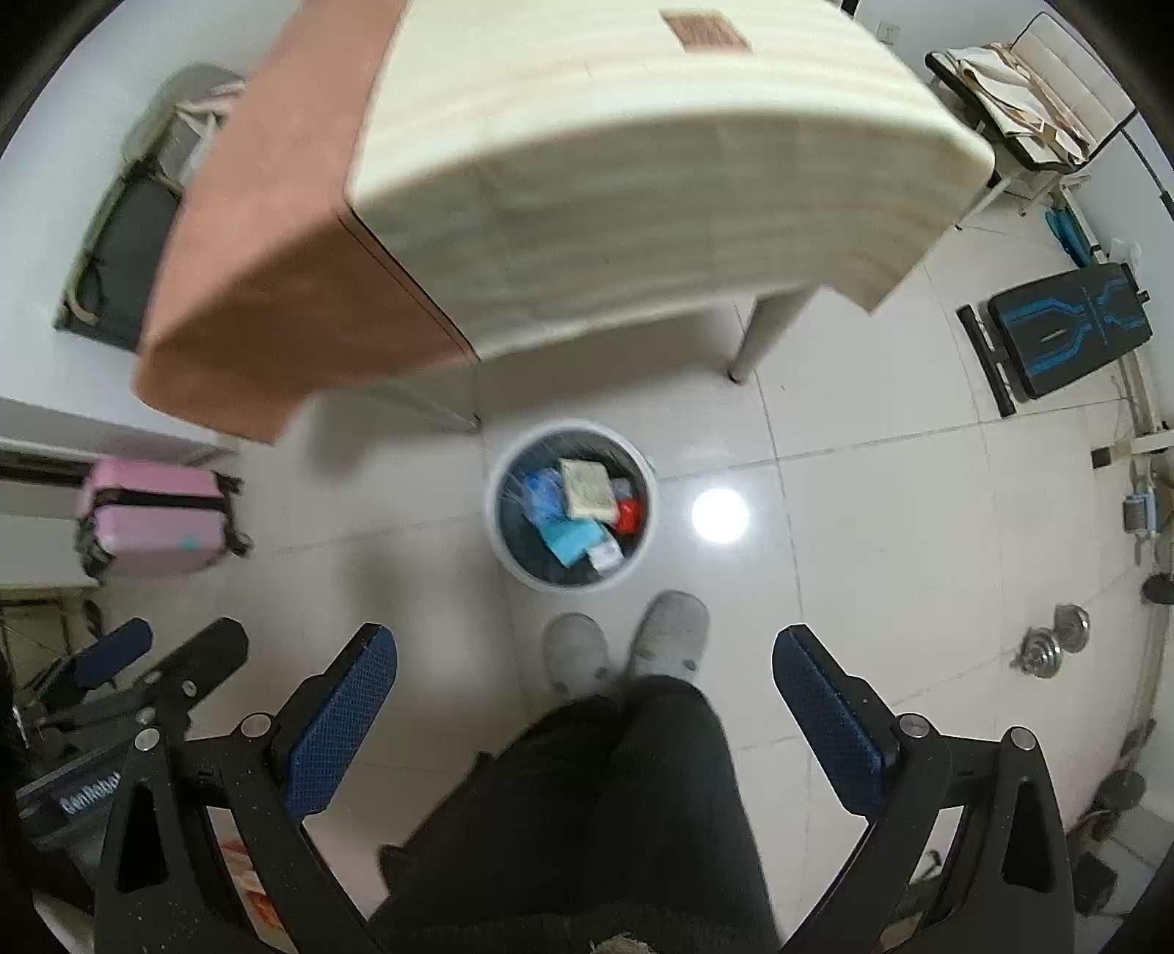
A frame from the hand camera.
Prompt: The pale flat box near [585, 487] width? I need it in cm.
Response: I'd estimate 7.6 centimetres.

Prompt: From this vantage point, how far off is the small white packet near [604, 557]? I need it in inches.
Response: The depth is 26.4 inches.

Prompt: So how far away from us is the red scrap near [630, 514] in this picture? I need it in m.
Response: Estimated at 0.697 metres.

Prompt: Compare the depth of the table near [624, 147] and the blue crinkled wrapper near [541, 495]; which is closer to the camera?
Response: It looks like the table is nearer.

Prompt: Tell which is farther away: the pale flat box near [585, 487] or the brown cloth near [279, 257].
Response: The more distant is the pale flat box.

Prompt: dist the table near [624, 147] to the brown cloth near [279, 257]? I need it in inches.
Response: Close to 9.4 inches.

